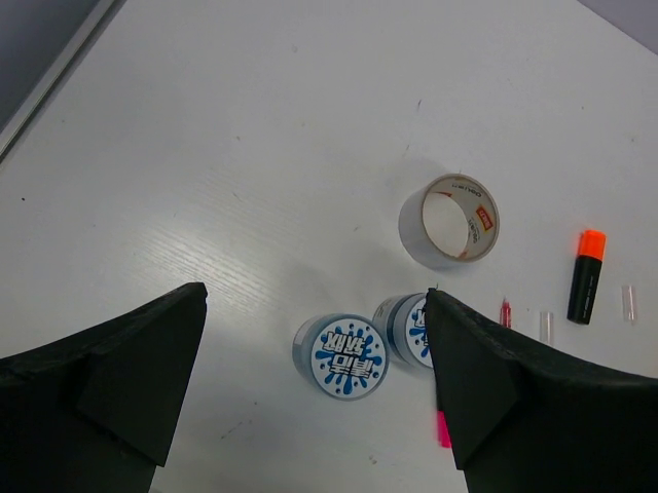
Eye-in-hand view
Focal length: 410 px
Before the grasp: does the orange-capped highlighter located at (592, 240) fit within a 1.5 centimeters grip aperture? no
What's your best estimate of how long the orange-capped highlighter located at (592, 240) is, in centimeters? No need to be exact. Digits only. 11
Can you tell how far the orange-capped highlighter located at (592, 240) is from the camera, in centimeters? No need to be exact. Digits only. 44
